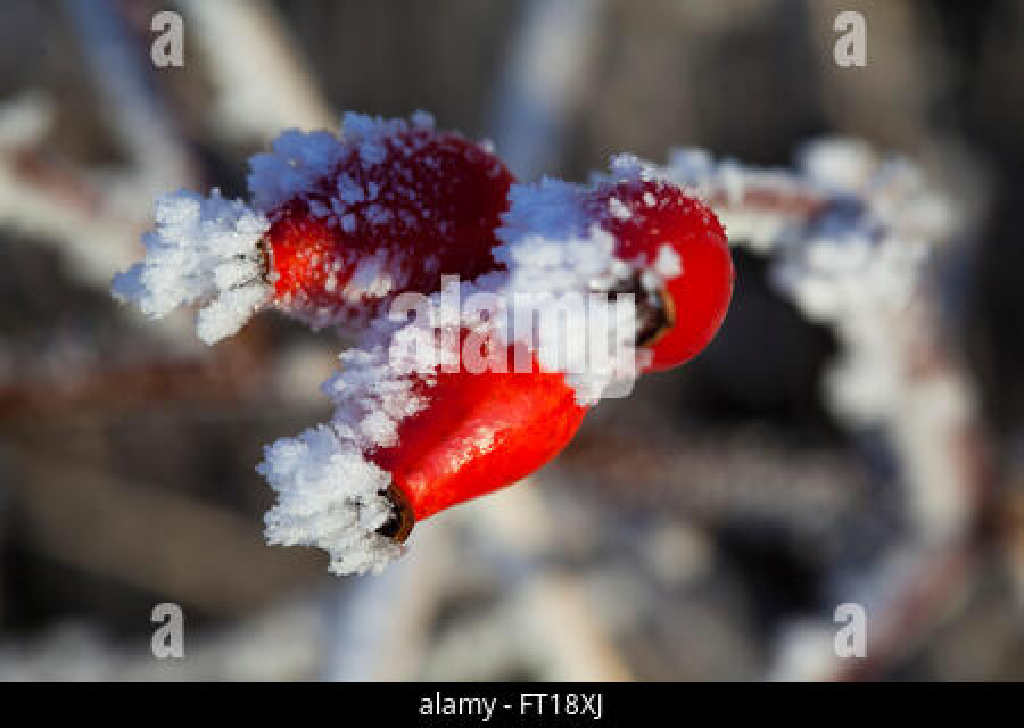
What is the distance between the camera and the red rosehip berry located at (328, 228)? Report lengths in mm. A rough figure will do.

93 mm.

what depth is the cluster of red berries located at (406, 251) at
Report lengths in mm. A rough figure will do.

It's roughly 93 mm from the lens.

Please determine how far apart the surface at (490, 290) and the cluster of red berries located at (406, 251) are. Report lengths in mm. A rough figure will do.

Looks like 7 mm.

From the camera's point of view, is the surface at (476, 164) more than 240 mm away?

no

